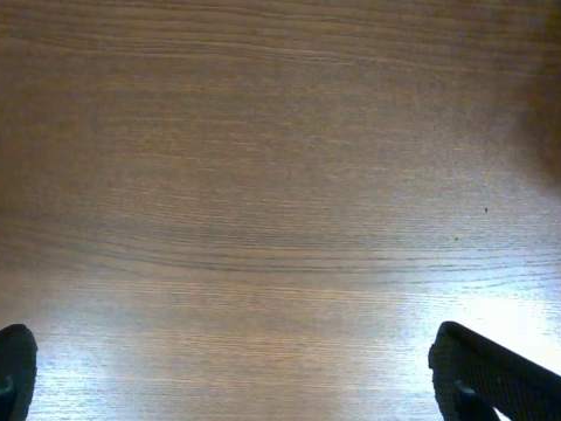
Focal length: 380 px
Operator: Say the depth of point (x=188, y=81). (Unit: cm) Format: JSON
Robot: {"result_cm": 27.2}
Operator: Say the depth of point (x=23, y=71). (Unit: cm) Format: JSON
Robot: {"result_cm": 26.0}
Operator: Say the depth of point (x=385, y=179). (Unit: cm) Format: JSON
Robot: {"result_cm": 30.1}
Operator: Say the depth of point (x=27, y=315). (Unit: cm) Format: JSON
Robot: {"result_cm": 30.3}
Operator: Say the depth of point (x=161, y=367). (Unit: cm) Format: JSON
Robot: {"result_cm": 32.4}
Operator: Say the depth of point (x=171, y=324). (Unit: cm) Format: JSON
Robot: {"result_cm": 31.6}
Operator: Taking 51 cm as the threshold, is point (x=441, y=161) beyond it from the camera? Format: JSON
Robot: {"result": false}
